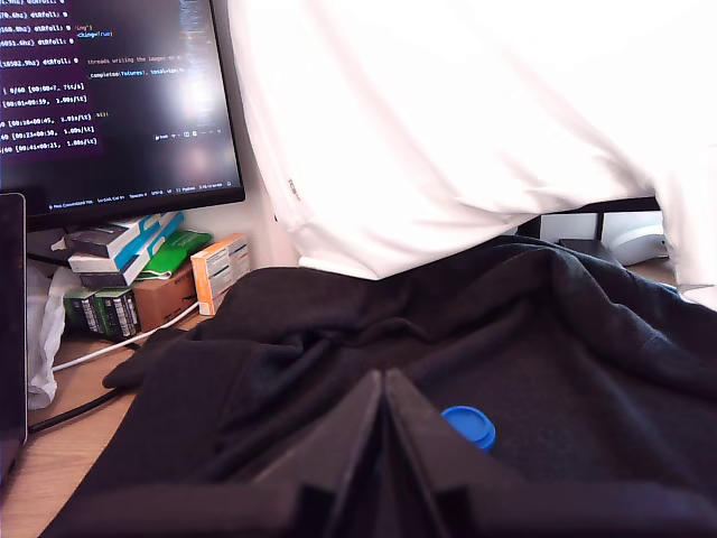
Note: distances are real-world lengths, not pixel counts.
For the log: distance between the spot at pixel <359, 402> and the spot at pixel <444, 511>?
About 4 cm, straight-line.
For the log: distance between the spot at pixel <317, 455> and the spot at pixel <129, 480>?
About 27 cm, straight-line.
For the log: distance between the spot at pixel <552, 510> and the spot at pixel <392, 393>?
About 6 cm, straight-line.
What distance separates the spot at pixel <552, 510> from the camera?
5 cm, roughly.
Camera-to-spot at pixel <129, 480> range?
Approximately 30 cm.
